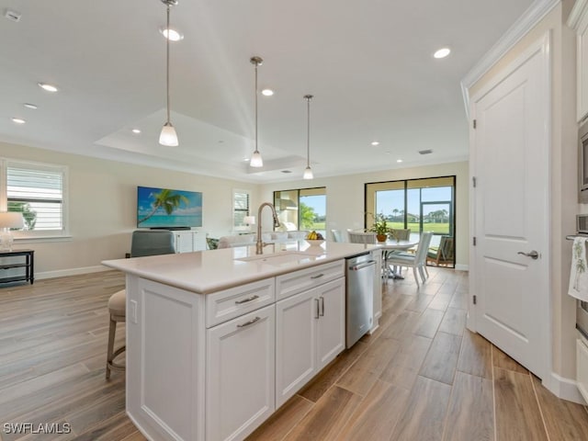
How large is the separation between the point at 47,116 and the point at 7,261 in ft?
9.60

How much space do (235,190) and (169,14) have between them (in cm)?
702

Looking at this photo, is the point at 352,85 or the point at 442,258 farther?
the point at 442,258

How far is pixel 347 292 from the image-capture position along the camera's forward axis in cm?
224

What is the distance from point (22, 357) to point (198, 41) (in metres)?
3.03

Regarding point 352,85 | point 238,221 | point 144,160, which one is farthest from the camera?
point 238,221

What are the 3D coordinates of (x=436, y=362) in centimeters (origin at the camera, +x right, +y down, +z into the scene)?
(119, 119, 216)

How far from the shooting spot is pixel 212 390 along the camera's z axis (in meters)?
1.16

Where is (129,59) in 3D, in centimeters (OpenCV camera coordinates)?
(-148, -145, 232)

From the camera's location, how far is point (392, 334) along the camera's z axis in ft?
8.80

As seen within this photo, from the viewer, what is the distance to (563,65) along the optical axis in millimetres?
1711

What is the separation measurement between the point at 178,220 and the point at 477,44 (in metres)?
6.87

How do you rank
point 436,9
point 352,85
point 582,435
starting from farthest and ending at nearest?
point 352,85
point 436,9
point 582,435

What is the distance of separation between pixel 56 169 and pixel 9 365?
4.48 metres

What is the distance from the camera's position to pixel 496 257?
7.72 feet

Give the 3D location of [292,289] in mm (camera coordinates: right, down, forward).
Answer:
(-9, 439, 1632)

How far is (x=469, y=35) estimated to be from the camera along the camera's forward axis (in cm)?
204

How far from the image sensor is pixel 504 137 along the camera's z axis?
2248 millimetres

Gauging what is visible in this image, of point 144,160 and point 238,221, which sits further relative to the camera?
point 238,221

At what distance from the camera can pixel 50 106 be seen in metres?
3.32

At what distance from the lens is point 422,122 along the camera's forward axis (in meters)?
3.89

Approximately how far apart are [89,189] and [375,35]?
620 centimetres

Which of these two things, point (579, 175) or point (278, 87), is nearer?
point (579, 175)
